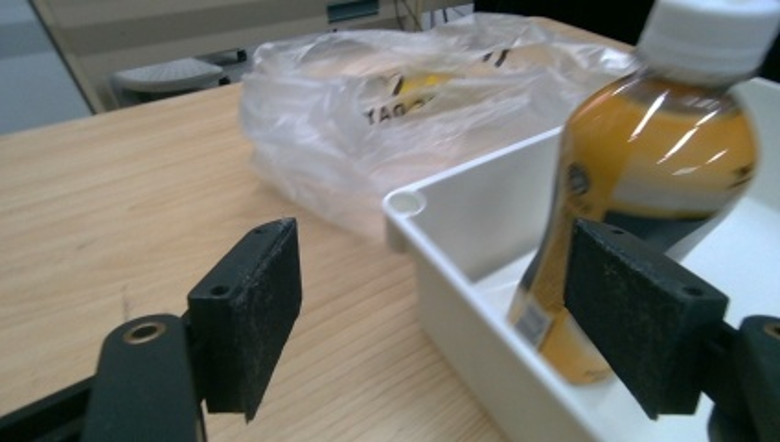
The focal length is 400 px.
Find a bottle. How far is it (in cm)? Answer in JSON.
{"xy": [659, 155], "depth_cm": 11.6}
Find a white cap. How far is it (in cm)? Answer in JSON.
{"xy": [707, 37], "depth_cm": 10.4}
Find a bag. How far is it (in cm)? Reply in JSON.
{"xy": [401, 120], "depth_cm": 22.2}
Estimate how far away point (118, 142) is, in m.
0.368
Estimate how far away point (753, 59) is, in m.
0.106
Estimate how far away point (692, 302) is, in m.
0.064
